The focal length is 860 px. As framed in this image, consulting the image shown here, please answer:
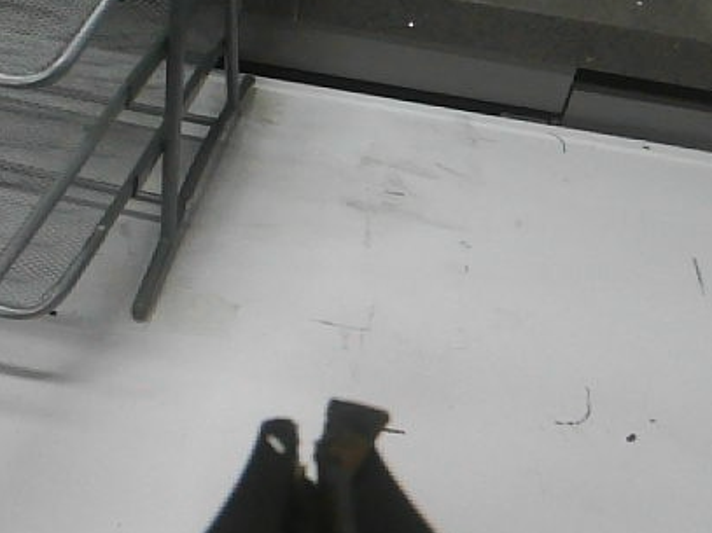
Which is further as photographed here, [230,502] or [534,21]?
[534,21]

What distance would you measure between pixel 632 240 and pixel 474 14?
0.20 m

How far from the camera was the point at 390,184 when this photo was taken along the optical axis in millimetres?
619

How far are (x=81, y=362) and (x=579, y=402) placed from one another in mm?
272

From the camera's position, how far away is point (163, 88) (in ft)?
1.66

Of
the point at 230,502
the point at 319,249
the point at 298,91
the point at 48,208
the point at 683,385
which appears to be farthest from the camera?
the point at 298,91

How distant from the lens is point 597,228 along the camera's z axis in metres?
0.61

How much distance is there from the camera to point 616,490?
445 mm

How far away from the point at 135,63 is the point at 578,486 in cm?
32.4

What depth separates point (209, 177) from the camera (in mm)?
587

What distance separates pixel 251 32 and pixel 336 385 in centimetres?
34.2

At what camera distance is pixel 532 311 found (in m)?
0.54

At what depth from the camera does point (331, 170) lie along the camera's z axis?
2.040 feet

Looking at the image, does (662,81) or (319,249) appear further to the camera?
(662,81)

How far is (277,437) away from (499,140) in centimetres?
59.2

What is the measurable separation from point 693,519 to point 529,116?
36.9 centimetres

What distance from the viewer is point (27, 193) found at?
0.55 m

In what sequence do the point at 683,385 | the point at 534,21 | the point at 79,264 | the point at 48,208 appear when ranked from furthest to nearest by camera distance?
the point at 534,21 > the point at 683,385 > the point at 79,264 > the point at 48,208

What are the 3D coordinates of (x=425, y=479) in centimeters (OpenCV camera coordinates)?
(3.4, 10.5, 43.3)

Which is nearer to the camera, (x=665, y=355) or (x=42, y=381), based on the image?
(x=42, y=381)

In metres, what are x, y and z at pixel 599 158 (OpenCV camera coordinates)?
(0.187, -0.084, 0.681)

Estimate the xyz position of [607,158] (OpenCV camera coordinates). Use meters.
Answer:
(0.194, -0.084, 0.683)

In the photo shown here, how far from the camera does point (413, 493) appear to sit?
0.43 meters
